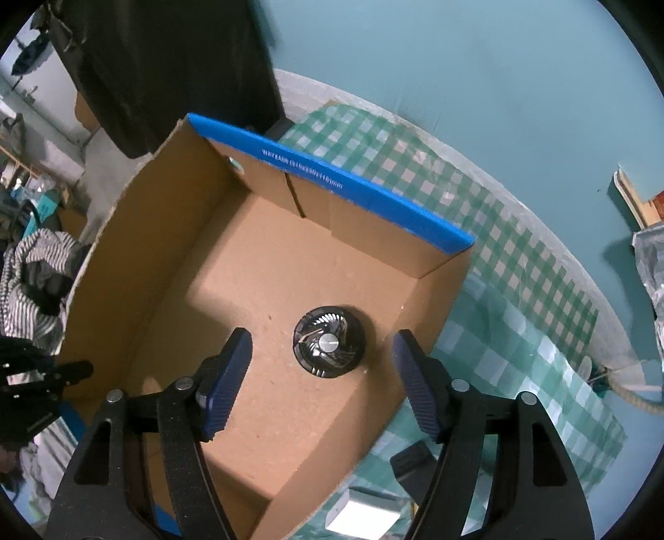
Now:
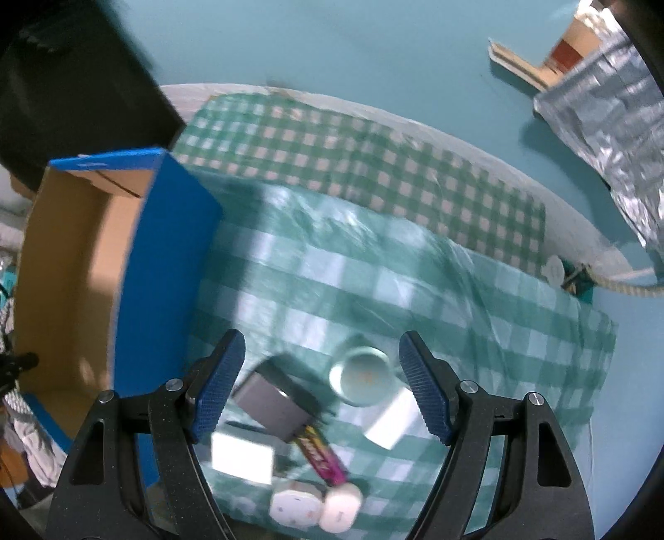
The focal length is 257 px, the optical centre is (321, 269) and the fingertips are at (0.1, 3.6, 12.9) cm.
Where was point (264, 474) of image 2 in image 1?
[376, 533]
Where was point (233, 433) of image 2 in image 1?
[357, 498]
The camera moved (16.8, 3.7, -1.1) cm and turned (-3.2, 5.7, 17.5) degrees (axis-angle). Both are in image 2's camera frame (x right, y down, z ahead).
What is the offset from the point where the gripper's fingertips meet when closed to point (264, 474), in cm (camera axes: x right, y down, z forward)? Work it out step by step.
Match in image 1: (376, 533)
Lens distortion: too large to triangulate
Estimated depth ≈ 17.8 cm
Right of the camera ≈ -5.4 cm
Down from the camera ≈ 19.2 cm
Offset = (right, down, depth) − fingertips = (-5.4, 19.2, 17.8) − (0.1, 3.6, 12.9) = (-5.5, 15.6, 4.9) cm
Would the fingertips close on that exact spot? no
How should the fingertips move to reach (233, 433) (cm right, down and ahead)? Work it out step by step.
Match in image 1: (357, 498)
Lens distortion: too large to triangulate
Estimated depth ≈ 19.5 cm
Right of the camera ≈ -8.3 cm
Down from the camera ≈ 15.4 cm
Offset = (right, down, depth) − fingertips = (-8.3, 15.4, 19.5) − (0.1, 3.6, 12.9) = (-8.4, 11.8, 6.6) cm
Would the fingertips close on that exact spot? no
